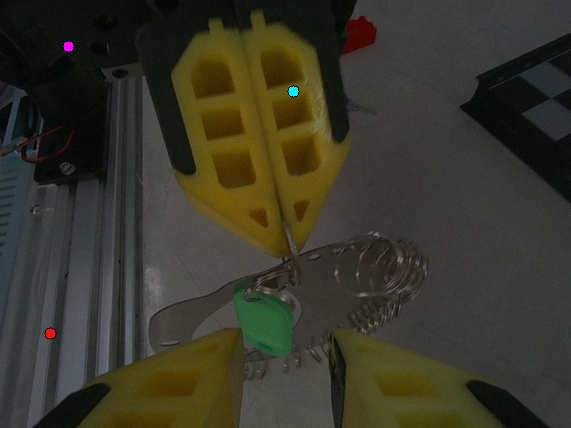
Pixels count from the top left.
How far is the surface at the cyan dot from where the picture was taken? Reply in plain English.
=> It's about 9.4 centimeters away.
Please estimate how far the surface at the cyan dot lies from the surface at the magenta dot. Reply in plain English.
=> I get 7.0 centimeters.
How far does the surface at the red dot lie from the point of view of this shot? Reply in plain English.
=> Its depth is about 28.4 centimeters.
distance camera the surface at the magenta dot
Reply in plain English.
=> It's roughly 10.4 centimeters from the lens.
